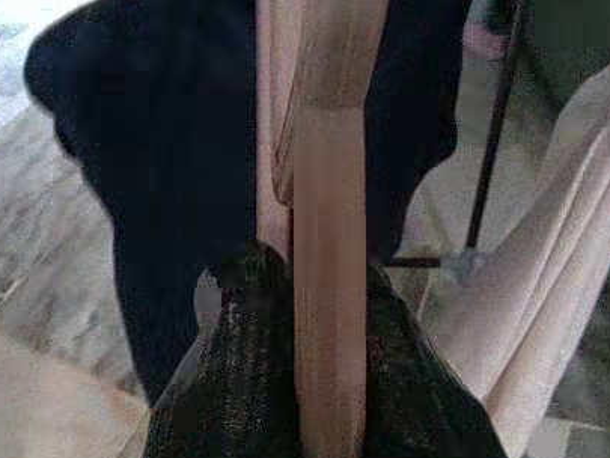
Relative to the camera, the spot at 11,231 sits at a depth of 1.038 metres.
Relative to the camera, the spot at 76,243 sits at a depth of 1.035 metres.
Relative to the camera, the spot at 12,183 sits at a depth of 1.120 metres.
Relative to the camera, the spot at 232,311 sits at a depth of 0.071 metres.
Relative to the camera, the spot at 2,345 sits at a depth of 0.883 metres.
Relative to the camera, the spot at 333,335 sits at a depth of 0.062 metres.
